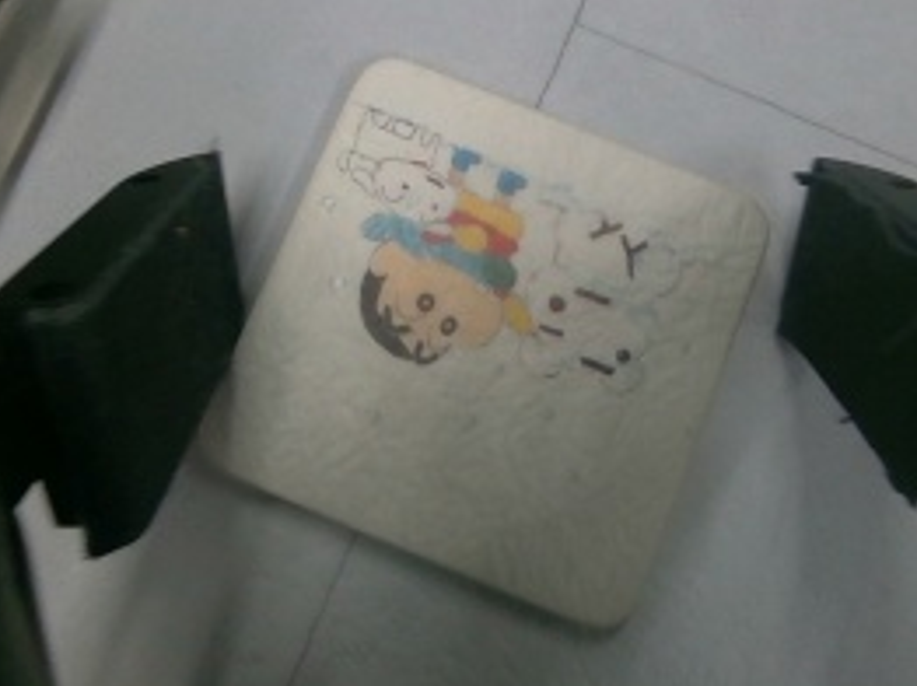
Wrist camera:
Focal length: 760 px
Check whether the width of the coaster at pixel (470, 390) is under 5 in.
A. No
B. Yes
B
